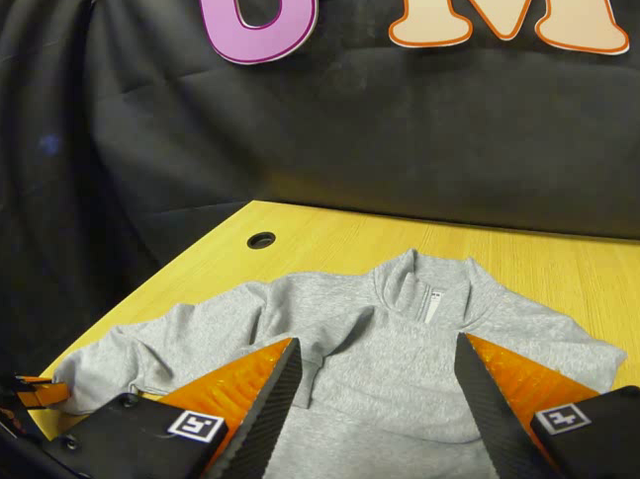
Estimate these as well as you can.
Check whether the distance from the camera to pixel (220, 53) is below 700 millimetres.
yes
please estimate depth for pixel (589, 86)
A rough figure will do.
around 272 millimetres
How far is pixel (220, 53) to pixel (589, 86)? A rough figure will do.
around 621 millimetres
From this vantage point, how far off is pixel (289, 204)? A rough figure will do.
around 709 millimetres
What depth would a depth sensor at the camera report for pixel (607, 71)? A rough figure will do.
around 240 millimetres
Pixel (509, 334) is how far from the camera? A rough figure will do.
around 297 millimetres
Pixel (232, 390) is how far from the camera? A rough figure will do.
around 106 millimetres
